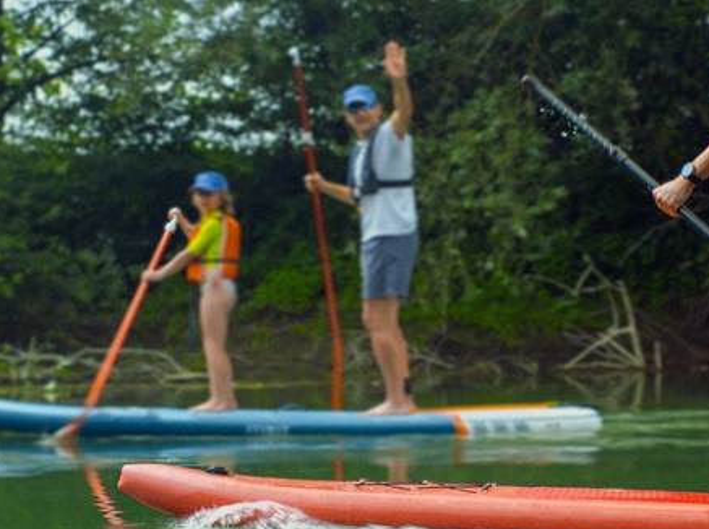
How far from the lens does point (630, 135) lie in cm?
1592

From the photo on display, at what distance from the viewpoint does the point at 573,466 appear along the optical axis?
8023 millimetres

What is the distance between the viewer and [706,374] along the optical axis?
14.9m

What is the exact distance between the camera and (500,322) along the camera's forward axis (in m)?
17.3

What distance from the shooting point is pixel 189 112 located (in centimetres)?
1864

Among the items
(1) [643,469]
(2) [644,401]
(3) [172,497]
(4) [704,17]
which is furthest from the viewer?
(4) [704,17]

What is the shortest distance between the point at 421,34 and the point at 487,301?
93.2 inches

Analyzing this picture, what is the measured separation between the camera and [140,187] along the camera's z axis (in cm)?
1872

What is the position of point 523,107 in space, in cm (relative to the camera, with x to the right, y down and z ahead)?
(127, -118, 1538)

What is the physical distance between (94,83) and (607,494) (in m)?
14.0

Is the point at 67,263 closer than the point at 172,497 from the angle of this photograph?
No

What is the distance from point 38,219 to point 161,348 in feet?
5.04

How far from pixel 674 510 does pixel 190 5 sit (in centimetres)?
1246

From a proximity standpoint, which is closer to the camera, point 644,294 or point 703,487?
point 703,487

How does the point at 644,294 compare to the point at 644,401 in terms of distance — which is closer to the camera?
the point at 644,401

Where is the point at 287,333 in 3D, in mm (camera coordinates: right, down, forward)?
(-576, 598, 17752)

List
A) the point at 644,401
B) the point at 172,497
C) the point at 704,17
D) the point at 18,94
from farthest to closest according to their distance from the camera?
the point at 18,94 → the point at 704,17 → the point at 644,401 → the point at 172,497

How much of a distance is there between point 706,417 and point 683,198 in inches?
203

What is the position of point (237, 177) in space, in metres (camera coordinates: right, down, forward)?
(-1.08, -0.80, 18.87)

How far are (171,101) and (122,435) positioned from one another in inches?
351

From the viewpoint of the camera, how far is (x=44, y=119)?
62.8ft

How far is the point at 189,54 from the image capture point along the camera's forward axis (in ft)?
56.8

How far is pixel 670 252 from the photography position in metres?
17.2
